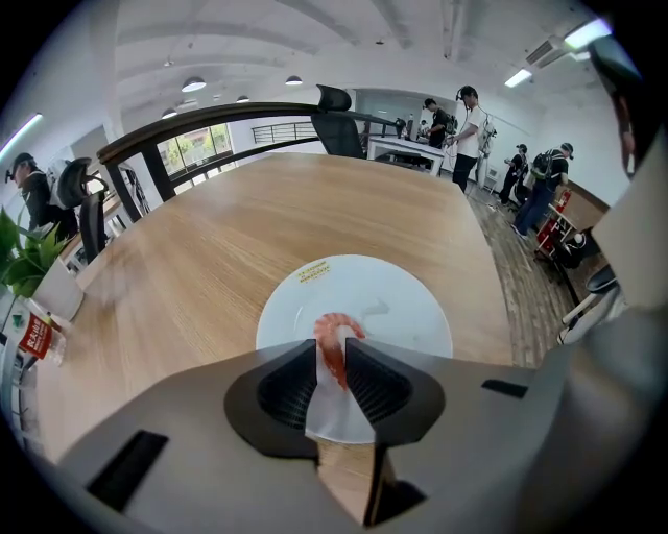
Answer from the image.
[INFO] depth order the point at (398, 124) vs the point at (191, 245) - farther: The point at (398, 124)
[INFO] spatial distance the point at (191, 245) to the point at (194, 333): 15.6 centimetres
[INFO] camera range to the point at (194, 333): 11.5 centimetres
[INFO] camera depth of the point at (368, 277): 15.3 centimetres
